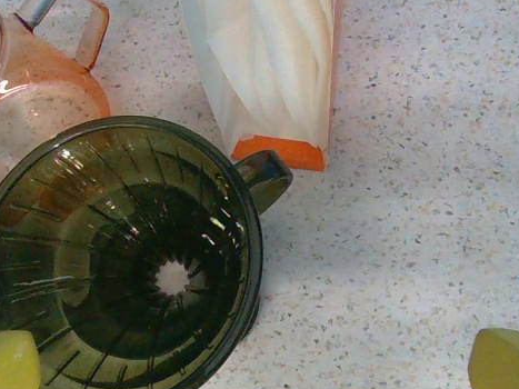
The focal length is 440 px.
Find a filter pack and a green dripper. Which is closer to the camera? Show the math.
Filter pack: pixel (267, 31), depth ≈ 18.0 cm
Green dripper: pixel (128, 265), depth ≈ 21.2 cm
Comparison: 18.0 < 21.2
Closer: filter pack
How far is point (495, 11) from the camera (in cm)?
25.4
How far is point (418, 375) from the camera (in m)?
0.20
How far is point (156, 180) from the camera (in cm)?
18.3
